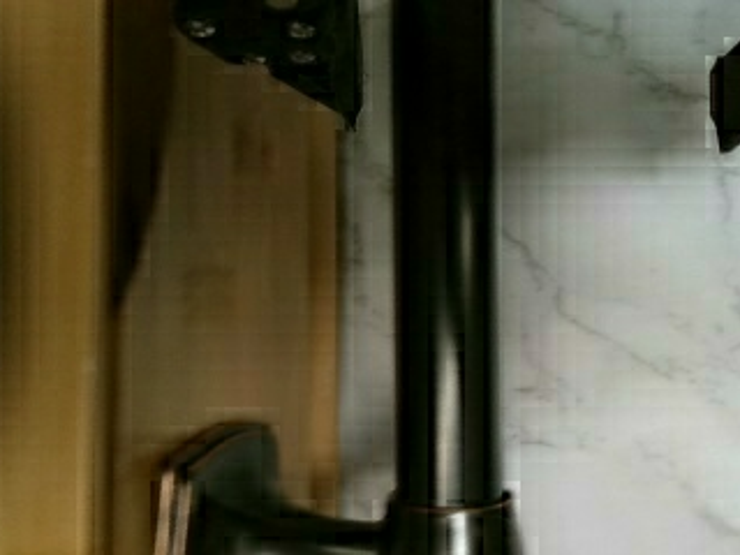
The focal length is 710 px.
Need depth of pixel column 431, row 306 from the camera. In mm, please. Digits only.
135
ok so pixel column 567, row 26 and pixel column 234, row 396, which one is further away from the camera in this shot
pixel column 567, row 26
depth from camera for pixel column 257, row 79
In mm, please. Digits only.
178
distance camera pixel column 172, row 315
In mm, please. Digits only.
134
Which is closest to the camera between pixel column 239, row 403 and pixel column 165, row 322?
pixel column 165, row 322
